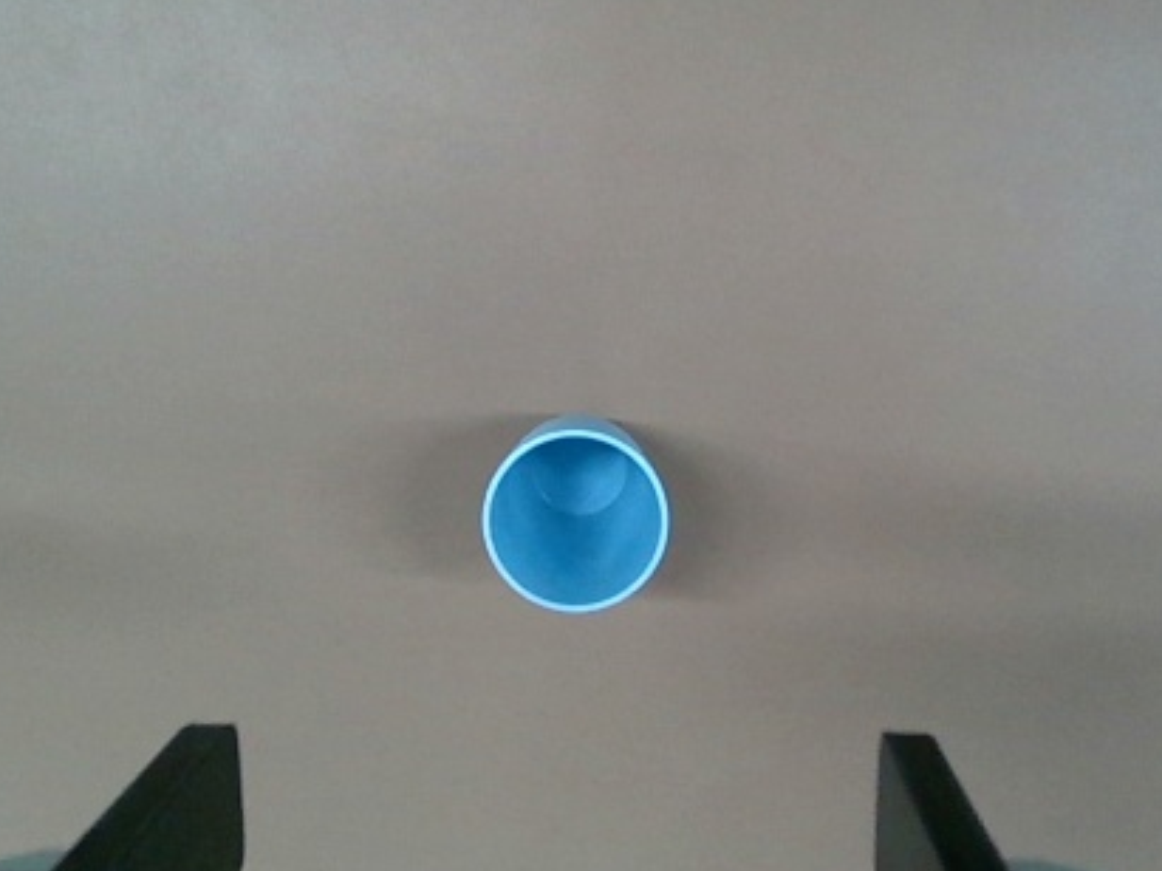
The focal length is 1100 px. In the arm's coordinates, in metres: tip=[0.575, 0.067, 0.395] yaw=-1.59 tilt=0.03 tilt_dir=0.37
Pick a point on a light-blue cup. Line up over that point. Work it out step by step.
Light-blue cup: pixel (572, 507)
Going straight down, the gripper lands at: (620, 406)
Gap right in the image ≈ -0.026 m
Gap up in the image ≈ -0.053 m
Image right, in the arm's axes = (cos(yaw), sin(yaw)) = (cos(-1.59), sin(-1.59)) = (-0.019, -1.000)
Image up, in the arm's axes = (-sin(yaw), cos(yaw)) = (1.000, -0.019)
Move = gap right × image right + gap up × image up = -0.026 × (-0.019, -1.000) + (-0.053) × (1.000, -0.019) = (-0.053, 0.027) m
Goal = tip + move = (0.575, 0.067) + (-0.053, 0.027) = (0.522, 0.094) m
Distance to move = √((-0.053)² + 0.027²) = 0.059 m
Lined up to begin with (within 0.02 m)? 0.059 ≥ 0.02, so no
